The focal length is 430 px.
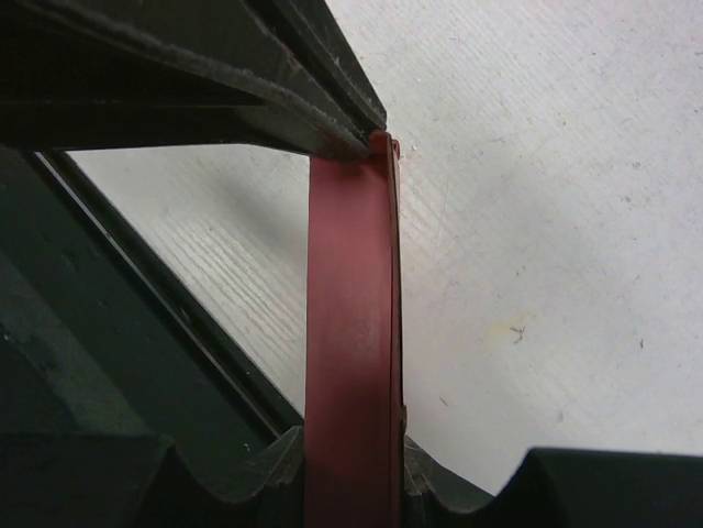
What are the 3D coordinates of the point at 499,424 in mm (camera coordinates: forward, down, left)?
(206, 77, -72)

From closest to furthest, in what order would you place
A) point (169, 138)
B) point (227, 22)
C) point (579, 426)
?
point (227, 22) < point (169, 138) < point (579, 426)

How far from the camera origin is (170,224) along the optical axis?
0.699 feet

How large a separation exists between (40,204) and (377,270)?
200 mm

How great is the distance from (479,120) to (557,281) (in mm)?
87

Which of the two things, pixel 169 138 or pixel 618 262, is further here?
pixel 618 262

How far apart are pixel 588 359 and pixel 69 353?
25.3 cm

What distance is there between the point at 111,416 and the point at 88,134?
6.81 inches

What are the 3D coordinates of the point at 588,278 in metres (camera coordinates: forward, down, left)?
(0.208, 0.008, -0.116)

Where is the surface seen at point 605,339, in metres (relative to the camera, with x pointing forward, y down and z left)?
(0.207, 0.037, -0.124)

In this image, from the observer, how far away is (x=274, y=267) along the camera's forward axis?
21.1 cm

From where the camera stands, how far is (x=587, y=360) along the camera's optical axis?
0.677 ft

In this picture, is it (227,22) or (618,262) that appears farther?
(618,262)

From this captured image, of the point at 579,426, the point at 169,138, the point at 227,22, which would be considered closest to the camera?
the point at 227,22

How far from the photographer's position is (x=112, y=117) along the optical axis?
0.278 ft

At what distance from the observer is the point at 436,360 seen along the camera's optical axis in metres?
0.21

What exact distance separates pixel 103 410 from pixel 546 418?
215mm

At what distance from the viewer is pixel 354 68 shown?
0.09 metres

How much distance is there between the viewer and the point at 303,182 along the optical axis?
21.2 cm

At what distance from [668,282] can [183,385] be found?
241 mm

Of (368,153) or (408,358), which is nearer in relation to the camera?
(368,153)

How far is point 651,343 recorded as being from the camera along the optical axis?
206 mm

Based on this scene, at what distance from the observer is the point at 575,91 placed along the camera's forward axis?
0.694 feet
